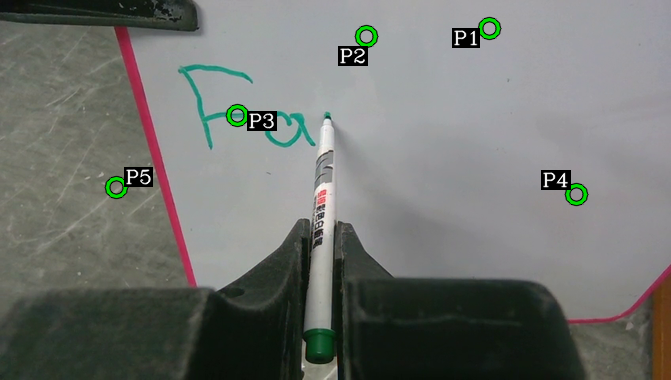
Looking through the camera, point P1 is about 17.7 cm away.
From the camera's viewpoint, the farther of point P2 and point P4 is point P4.
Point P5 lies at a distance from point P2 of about 32.4 cm.
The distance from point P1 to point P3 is 14.3 cm.
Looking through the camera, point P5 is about 36.3 cm away.
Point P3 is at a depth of 19.6 cm.
